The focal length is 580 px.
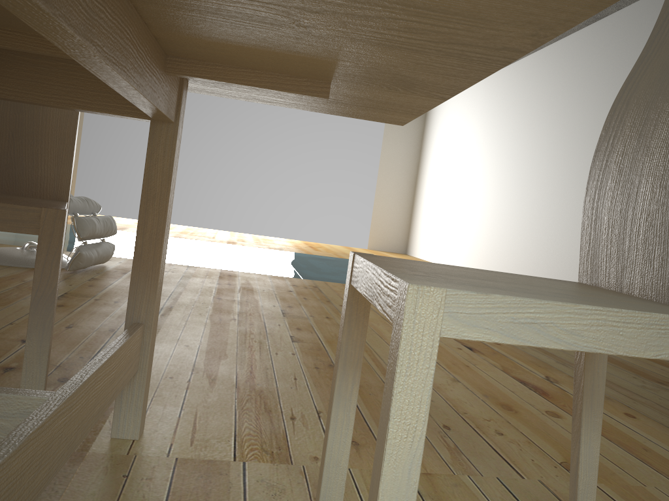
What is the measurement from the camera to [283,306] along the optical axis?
290cm

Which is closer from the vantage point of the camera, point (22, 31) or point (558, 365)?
point (22, 31)

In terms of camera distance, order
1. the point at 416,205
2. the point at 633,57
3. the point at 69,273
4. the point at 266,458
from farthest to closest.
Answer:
the point at 416,205 > the point at 633,57 > the point at 69,273 > the point at 266,458

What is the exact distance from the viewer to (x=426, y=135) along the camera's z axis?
9253 millimetres

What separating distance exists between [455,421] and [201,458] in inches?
27.9

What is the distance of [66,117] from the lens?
137 centimetres

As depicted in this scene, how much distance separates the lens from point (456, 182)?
7732 millimetres

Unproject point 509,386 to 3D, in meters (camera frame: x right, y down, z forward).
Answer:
(0.59, 0.52, 1.95)

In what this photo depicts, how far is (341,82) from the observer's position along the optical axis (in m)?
0.99

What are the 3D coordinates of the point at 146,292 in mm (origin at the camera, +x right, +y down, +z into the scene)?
(-367, 116, 1129)

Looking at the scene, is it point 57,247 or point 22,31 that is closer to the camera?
point 22,31

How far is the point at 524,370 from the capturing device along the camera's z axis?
7.28ft

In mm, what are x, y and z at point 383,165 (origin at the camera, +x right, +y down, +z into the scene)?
(799, -1100, 9386)

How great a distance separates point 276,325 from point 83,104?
148 cm

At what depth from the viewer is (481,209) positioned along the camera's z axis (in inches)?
269

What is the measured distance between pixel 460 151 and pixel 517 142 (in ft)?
5.34

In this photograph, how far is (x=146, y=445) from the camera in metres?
1.13

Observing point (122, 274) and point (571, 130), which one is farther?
point (571, 130)

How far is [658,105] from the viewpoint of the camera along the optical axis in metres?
0.85

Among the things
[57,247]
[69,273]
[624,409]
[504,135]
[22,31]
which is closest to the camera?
[22,31]

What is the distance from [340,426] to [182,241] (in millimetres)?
5343

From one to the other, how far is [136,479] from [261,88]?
702mm

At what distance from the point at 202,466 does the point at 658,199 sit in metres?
0.88
